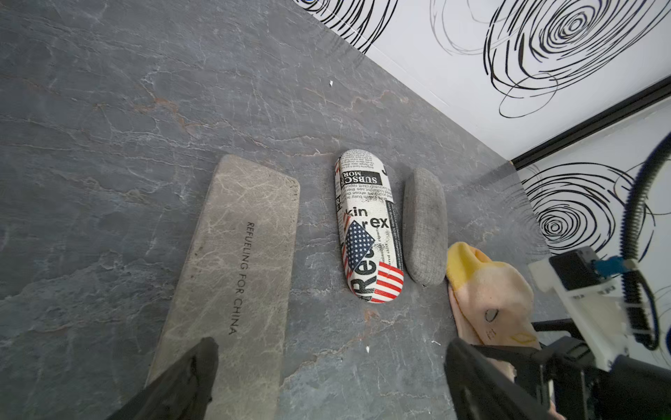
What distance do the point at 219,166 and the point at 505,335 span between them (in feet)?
1.10

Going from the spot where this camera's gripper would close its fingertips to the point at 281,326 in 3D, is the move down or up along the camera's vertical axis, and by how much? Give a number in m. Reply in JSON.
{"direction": "down", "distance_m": 0.019}

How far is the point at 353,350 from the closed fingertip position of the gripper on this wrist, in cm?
13.3

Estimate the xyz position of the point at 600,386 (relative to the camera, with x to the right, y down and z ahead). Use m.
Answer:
(0.223, 0.136, 0.195)

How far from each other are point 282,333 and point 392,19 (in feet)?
1.70

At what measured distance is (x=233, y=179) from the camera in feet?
0.57

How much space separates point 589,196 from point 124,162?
3.095 feet

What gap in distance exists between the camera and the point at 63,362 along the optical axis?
4.74 inches

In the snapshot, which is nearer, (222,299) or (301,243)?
(222,299)

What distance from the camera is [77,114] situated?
0.534 feet

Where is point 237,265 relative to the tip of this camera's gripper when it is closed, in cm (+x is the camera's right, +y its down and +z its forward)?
(-6.2, -1.8, 5.8)

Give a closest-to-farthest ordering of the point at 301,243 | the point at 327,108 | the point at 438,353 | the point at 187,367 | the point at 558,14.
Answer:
the point at 187,367 → the point at 301,243 → the point at 438,353 → the point at 327,108 → the point at 558,14

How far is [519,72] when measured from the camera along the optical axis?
526mm

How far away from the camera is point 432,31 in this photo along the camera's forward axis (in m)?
0.45

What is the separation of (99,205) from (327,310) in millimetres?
180

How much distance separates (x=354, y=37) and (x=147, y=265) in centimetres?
49.4

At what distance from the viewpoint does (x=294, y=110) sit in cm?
28.3

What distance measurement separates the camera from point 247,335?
0.14m

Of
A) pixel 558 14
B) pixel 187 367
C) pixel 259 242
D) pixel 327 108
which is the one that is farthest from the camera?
pixel 558 14

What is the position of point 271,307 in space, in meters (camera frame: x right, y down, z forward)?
(-0.041, 0.059, 0.155)

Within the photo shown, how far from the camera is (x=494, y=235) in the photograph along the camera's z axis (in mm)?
462

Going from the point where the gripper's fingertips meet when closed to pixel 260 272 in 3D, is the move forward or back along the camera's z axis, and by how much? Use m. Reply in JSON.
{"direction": "forward", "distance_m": 0.064}

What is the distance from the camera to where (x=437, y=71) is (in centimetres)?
51.8

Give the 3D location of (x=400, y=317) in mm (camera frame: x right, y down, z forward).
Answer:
(73, 106, 254)

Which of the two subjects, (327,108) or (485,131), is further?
(485,131)

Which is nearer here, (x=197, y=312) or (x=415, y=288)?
(x=197, y=312)

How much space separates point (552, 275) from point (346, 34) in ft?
1.57
